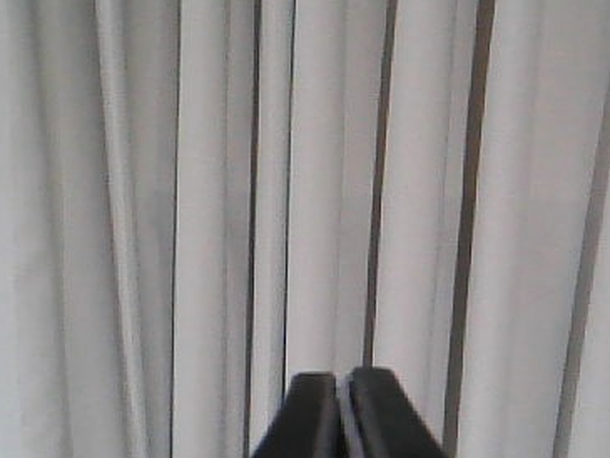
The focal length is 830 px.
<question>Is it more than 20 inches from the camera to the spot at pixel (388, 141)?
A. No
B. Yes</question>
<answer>B.</answer>
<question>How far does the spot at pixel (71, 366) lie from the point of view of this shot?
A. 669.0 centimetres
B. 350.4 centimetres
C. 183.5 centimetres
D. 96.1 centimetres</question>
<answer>D.</answer>
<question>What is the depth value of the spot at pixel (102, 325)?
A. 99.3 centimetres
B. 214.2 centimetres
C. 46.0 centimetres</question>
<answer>A.</answer>
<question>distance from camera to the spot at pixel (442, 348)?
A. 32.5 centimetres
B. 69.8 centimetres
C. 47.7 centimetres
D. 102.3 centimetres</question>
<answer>D.</answer>
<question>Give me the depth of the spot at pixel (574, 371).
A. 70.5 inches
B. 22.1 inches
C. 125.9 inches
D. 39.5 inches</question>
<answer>D.</answer>
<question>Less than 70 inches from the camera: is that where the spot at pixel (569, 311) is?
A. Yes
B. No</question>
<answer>A.</answer>
